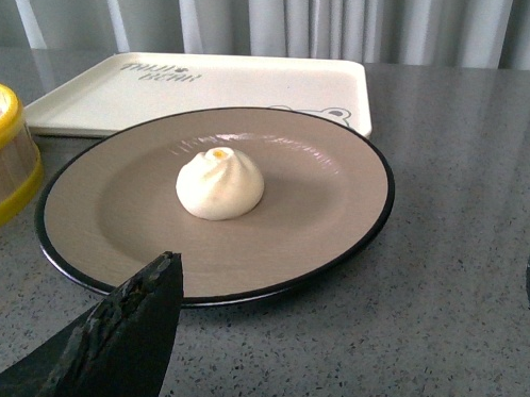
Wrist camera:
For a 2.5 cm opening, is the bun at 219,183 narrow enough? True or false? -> false
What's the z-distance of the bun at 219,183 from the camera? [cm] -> 26.8 cm
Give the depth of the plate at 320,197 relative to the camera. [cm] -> 30.0 cm
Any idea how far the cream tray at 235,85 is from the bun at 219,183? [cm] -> 34.3 cm
